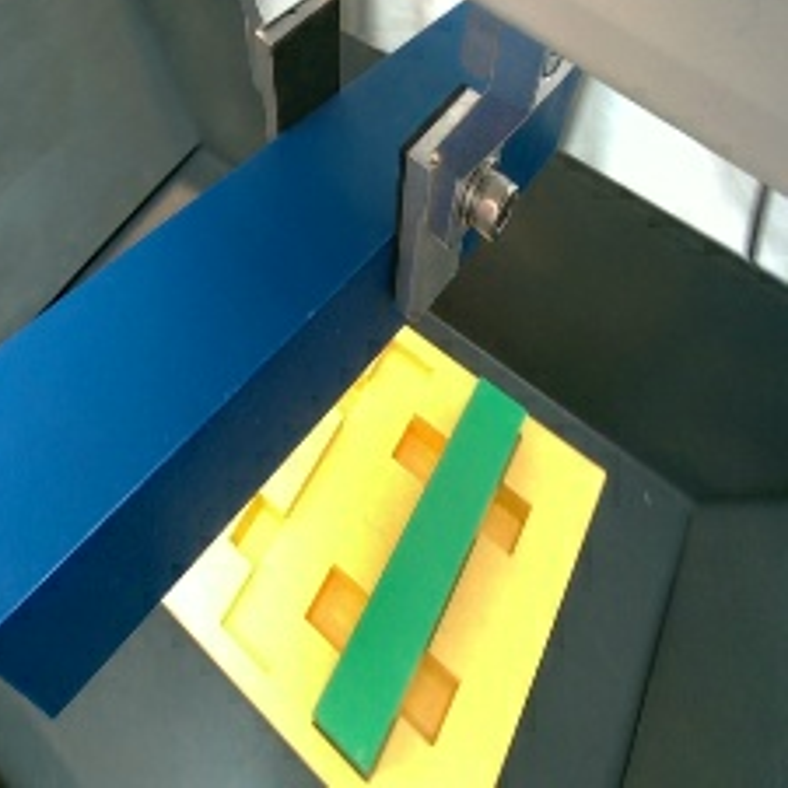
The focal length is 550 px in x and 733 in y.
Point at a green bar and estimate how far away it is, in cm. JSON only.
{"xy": [358, 705], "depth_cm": 29.8}
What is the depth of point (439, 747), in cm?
31.3
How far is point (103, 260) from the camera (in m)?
0.536
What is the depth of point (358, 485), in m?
0.385
